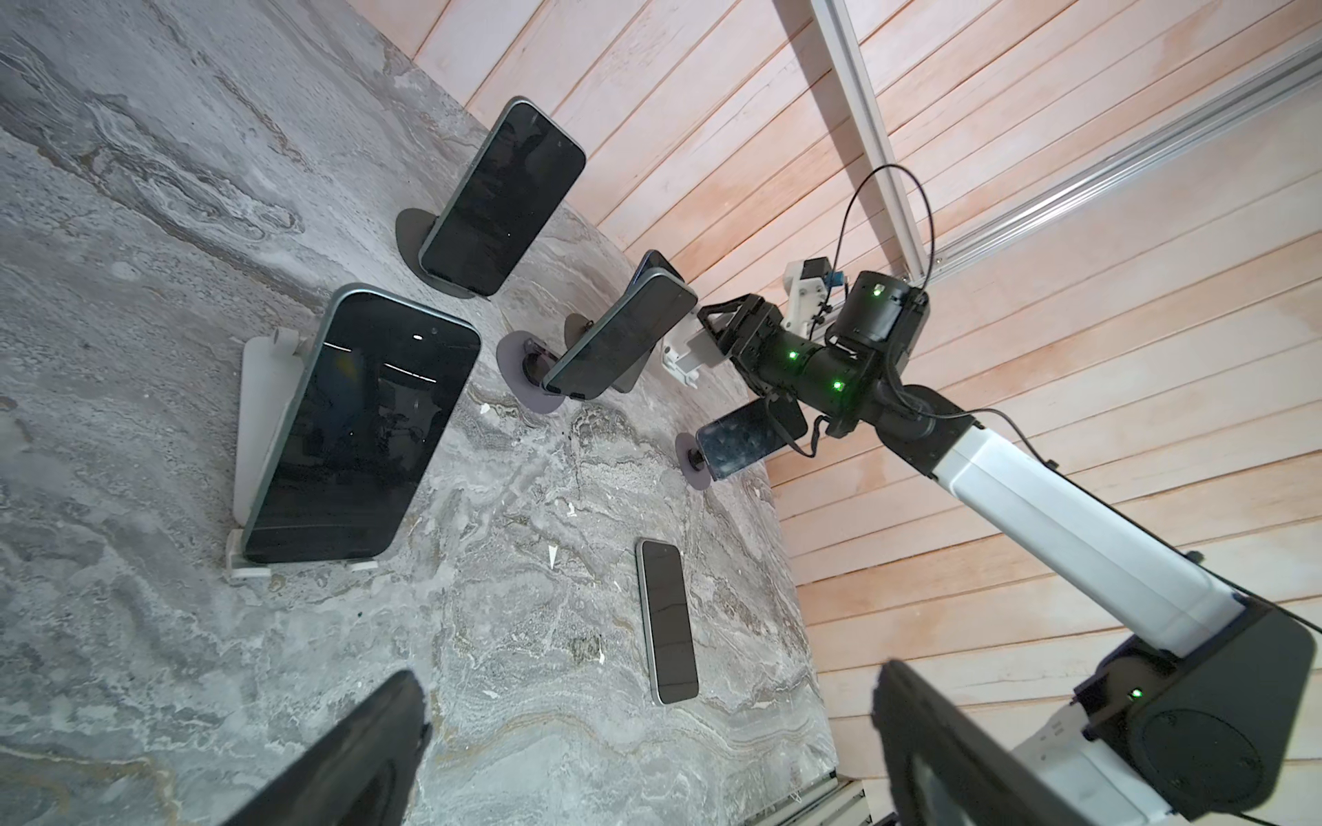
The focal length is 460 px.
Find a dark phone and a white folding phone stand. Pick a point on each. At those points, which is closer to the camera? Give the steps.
Dark phone: at (668, 629), depth: about 47.3 cm
White folding phone stand: at (277, 354), depth: about 27.9 cm
Comparison: 27.9 < 47.3
Closer to the camera: white folding phone stand
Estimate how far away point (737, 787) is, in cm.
48.1
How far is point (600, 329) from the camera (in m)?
0.380
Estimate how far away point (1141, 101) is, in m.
0.668
